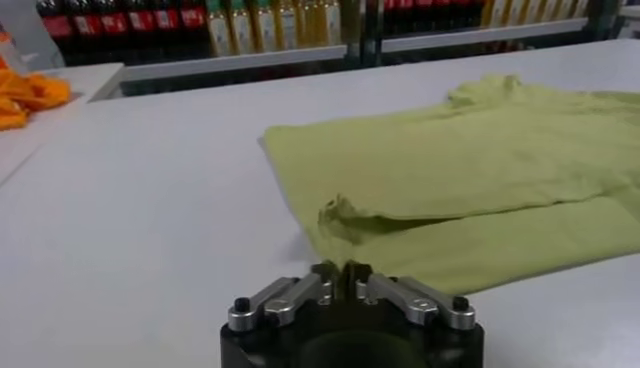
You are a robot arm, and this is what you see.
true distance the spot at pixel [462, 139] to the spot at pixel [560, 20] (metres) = 1.27
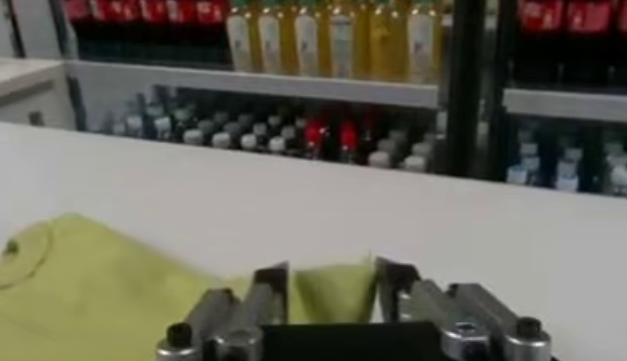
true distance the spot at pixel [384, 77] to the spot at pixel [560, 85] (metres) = 0.30
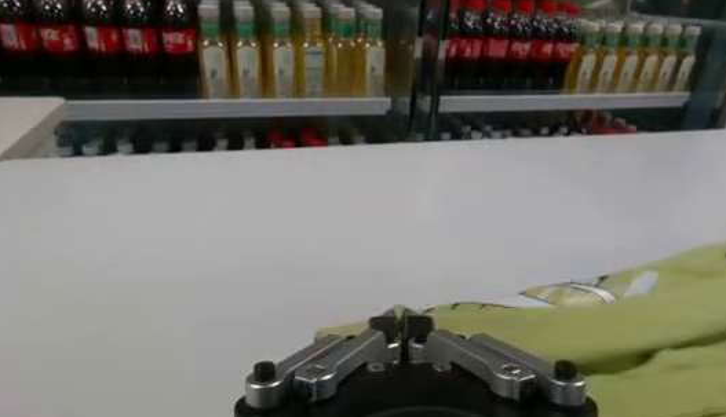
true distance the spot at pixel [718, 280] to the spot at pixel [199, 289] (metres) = 0.38
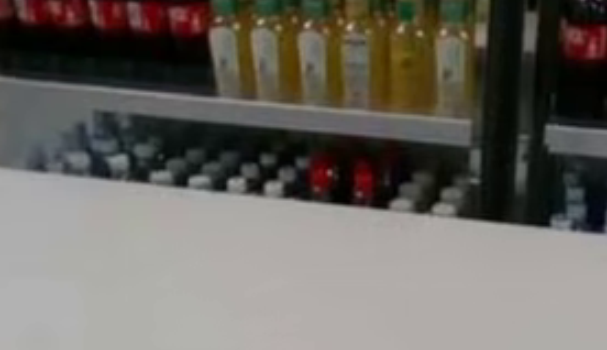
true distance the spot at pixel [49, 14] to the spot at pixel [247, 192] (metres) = 0.42
